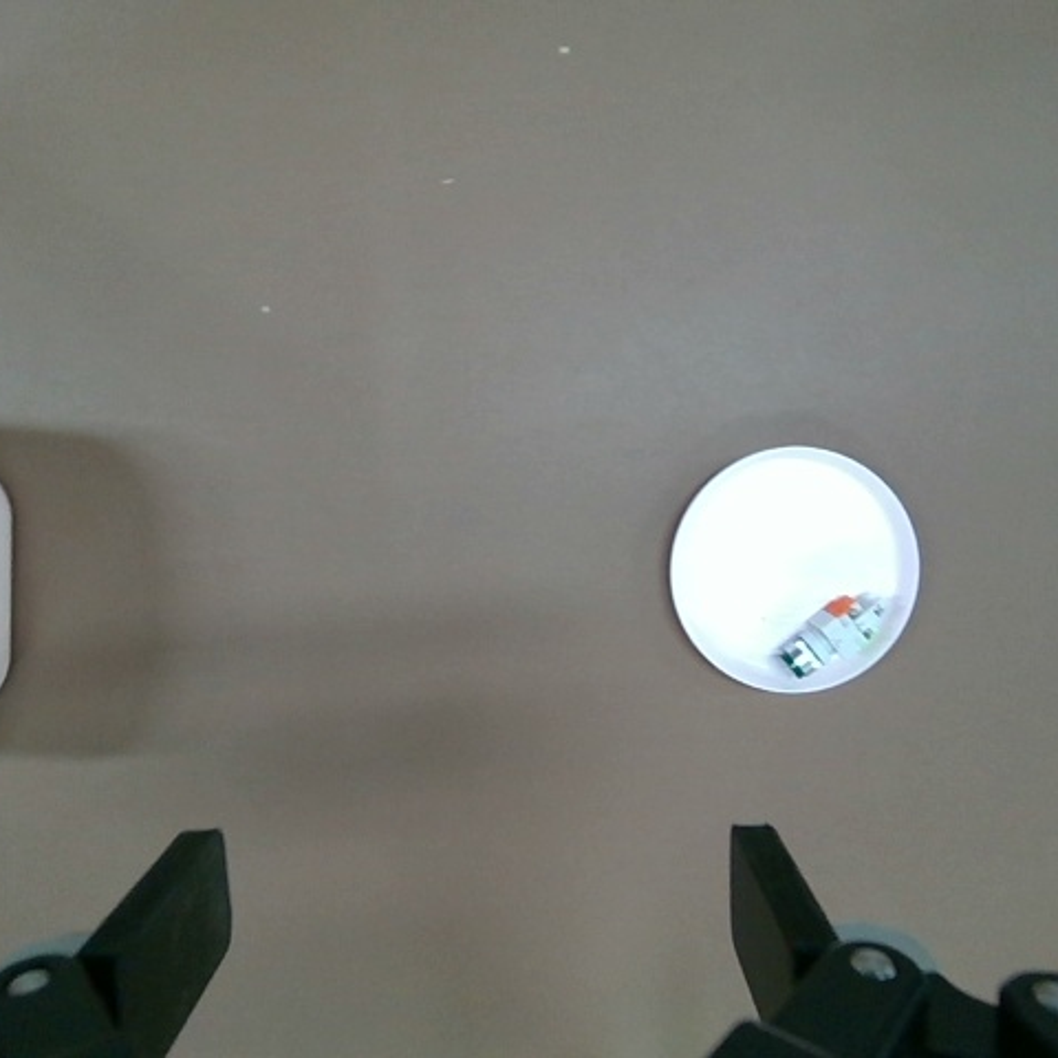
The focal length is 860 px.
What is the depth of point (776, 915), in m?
0.119
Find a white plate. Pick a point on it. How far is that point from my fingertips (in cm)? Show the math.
Where the fingertips would meet: pixel (480, 843), depth ≈ 16.4 cm
White plate: pixel (792, 530), depth ≈ 64.3 cm
Forward = object depth - fingertip depth = 64.3 - 16.4 = 47.9 cm
Right of the fingertips ≈ 20.4 cm
Down from the fingertips ≈ -6.2 cm
Total distance = √(forward² + right² + down²) = √(47.9² + 20.4² + (-6.2)²) = 52.4 cm
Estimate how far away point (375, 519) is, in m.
0.655
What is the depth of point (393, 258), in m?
0.643
